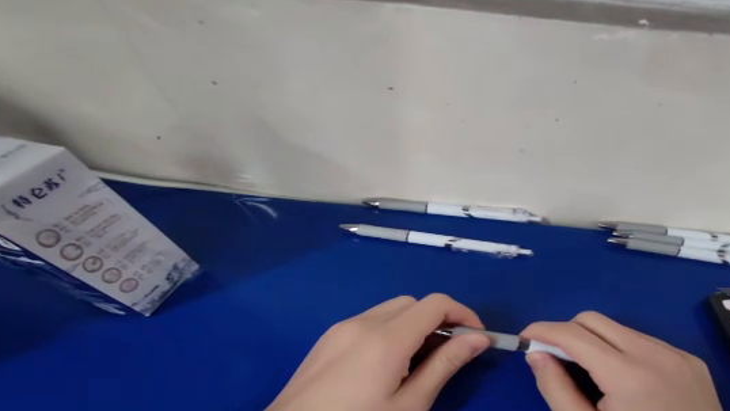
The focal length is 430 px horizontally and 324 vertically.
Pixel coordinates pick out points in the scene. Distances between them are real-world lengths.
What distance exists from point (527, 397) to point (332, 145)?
0.841 feet

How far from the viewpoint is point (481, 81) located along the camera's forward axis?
251 mm

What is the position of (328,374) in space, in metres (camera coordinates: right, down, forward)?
(-0.017, 0.105, 0.198)

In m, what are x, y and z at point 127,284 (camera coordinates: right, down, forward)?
(-0.131, 0.064, 0.287)

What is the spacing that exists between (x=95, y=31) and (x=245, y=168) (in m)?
0.13

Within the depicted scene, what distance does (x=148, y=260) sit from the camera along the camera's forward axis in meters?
0.30

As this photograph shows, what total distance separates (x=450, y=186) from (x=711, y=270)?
0.22 meters

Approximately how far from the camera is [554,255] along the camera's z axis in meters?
0.29

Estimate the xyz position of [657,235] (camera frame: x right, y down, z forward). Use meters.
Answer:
(0.226, 0.029, 0.291)

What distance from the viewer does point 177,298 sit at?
32.4 centimetres

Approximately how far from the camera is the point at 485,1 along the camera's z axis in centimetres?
22.4

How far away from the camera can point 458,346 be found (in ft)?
0.69

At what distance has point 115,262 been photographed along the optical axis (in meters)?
0.28

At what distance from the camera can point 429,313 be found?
21.1cm

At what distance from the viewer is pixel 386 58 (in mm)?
260

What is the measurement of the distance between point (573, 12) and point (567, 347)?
0.22 meters

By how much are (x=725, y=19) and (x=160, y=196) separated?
414 mm
